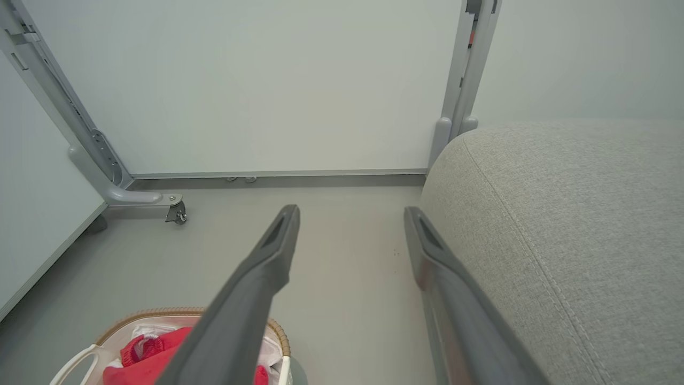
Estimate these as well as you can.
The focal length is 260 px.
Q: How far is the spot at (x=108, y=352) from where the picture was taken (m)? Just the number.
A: 0.39
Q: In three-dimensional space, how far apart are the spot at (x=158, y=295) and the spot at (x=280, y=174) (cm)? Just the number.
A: 47
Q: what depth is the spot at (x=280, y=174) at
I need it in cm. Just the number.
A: 85
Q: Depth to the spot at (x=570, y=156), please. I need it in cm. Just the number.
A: 31
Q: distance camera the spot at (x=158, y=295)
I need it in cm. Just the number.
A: 62
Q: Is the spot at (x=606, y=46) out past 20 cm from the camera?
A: Yes.
